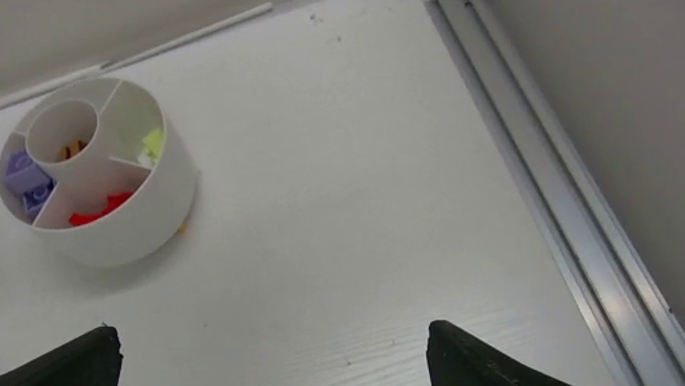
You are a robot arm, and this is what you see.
- Which way, right or left, should you tell someone standing behind the camera and facing the same way to turn so the dish seen at (113, 227) is straight ahead?
[A] right [B] left
- [B] left
- Which side edge of the image, left or right, would the metal rail seen at (557, 196) reach first if pushed sideways along the shortest route out?
[A] left [B] right
- [B] right
